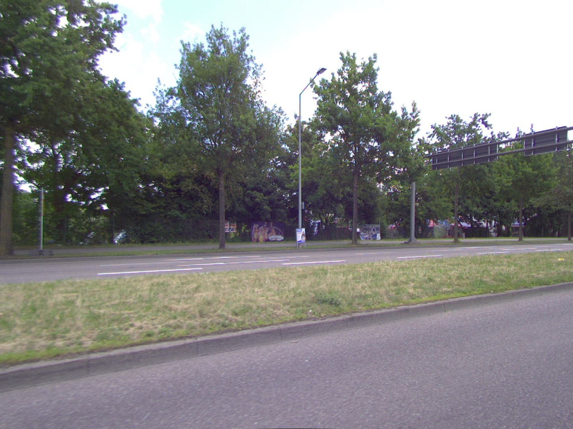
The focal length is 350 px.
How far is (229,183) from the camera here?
26.4 metres

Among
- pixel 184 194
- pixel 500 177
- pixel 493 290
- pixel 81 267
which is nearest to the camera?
pixel 493 290

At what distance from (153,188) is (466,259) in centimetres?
2074

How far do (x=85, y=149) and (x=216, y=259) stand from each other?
10.4 meters

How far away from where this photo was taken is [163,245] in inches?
822

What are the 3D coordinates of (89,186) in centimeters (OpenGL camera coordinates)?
(-1442, 194, -2636)

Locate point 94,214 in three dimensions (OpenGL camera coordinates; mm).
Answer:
(-14019, -3, -26277)

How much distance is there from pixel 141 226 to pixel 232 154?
787 cm

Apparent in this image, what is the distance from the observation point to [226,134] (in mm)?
18169

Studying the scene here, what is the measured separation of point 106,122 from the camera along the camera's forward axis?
54.2 ft

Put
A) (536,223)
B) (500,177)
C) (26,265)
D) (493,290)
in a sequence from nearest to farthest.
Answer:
(493,290) < (26,265) < (500,177) < (536,223)

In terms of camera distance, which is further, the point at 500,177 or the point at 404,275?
the point at 500,177

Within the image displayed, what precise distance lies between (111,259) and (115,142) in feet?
18.8

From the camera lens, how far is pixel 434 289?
20.1ft

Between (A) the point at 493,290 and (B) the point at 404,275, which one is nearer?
(A) the point at 493,290

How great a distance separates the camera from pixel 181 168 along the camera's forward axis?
955 inches

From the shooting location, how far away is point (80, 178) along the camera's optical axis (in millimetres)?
24828

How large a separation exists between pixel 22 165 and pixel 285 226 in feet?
66.9

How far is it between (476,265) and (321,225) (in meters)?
25.5

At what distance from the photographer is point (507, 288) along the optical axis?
21.8 feet

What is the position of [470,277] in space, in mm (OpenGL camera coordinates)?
(3845, -1272, -7213)

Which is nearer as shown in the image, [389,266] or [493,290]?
[493,290]

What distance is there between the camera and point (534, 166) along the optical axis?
32304 mm
